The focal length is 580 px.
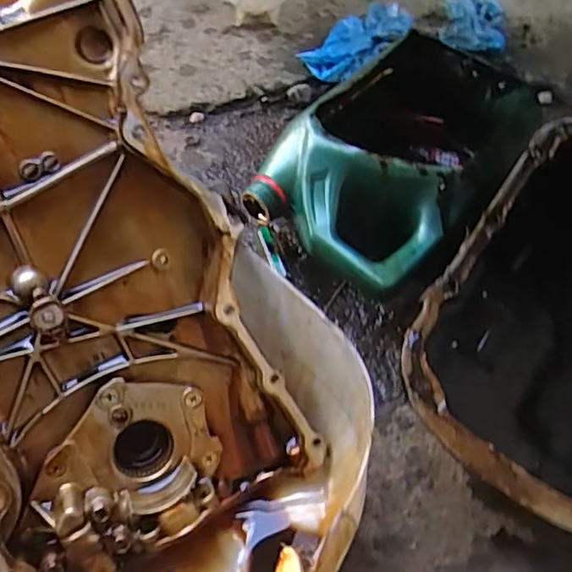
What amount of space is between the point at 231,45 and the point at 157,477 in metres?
0.554

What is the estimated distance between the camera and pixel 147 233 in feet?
1.278

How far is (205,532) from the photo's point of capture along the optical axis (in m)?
0.425

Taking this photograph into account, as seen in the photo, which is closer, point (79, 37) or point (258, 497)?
point (79, 37)

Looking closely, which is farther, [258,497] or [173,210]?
[258,497]

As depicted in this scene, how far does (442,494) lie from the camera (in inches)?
18.91

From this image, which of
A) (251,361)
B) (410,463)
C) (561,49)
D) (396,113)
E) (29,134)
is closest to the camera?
(29,134)

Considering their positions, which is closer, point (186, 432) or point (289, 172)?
point (186, 432)

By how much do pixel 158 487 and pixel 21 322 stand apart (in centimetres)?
14.3

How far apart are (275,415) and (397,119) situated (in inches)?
16.06

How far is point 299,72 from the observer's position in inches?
28.71

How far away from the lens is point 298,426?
0.419m

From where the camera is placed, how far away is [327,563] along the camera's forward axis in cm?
27.0

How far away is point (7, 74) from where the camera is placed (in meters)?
0.345

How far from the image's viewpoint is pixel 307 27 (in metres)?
0.779

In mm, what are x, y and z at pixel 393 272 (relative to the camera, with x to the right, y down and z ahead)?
(92, -11, 492)

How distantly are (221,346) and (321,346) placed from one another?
8.0cm

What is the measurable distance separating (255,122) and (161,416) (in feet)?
1.384

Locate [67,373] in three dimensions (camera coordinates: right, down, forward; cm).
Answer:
(-14.5, 5.8, 38.3)

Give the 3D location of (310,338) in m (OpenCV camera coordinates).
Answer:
(0.016, 0.035, 0.386)

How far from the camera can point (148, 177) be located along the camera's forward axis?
0.379 m

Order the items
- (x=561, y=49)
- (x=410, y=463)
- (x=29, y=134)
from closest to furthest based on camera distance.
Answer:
(x=29, y=134)
(x=410, y=463)
(x=561, y=49)

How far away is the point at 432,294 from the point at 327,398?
0.368 ft
